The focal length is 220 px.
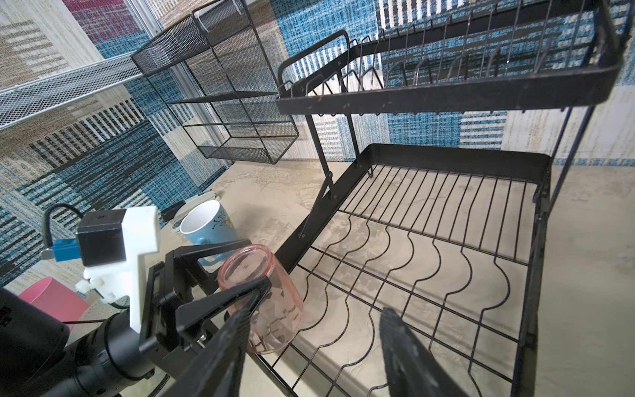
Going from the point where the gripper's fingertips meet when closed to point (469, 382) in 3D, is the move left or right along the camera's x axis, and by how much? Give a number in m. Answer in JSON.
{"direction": "right", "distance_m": 0.041}

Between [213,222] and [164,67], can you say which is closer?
[213,222]

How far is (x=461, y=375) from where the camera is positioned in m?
0.061

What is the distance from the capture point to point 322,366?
0.276 meters

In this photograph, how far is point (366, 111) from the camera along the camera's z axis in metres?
0.206

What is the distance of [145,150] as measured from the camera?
688mm

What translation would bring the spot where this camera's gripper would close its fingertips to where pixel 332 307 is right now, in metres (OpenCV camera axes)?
(0.027, 0.099, 0.229)

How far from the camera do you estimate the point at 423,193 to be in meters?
0.425

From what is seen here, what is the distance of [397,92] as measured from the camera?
0.180m

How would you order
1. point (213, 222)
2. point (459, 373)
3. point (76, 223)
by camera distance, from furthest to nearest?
point (76, 223) → point (213, 222) → point (459, 373)

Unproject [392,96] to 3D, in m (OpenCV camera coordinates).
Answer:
(0.065, -0.077, 0.184)

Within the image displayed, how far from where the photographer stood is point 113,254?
0.553 ft

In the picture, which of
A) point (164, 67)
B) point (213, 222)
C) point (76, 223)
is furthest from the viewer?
point (76, 223)

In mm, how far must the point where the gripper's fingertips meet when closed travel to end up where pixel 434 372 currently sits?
46

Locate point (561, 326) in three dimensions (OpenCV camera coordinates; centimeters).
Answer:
(25.6, 12.5, 23.0)

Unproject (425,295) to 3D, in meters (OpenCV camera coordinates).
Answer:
(0.147, 0.121, 0.293)

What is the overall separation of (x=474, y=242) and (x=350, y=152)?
36.6 cm

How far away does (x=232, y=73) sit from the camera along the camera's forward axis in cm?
64.6

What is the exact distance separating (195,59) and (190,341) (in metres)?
0.728

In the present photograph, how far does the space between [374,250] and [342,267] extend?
2.30 inches

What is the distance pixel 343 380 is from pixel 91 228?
0.281 m

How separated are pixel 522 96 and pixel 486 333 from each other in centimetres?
23.4

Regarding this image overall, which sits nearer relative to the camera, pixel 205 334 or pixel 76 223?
pixel 205 334

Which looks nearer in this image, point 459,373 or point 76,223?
point 459,373

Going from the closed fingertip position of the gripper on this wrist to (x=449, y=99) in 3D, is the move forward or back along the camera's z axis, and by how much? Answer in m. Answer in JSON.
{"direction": "forward", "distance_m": 0.063}

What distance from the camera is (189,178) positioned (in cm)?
80.5

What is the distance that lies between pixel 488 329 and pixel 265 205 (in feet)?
1.568
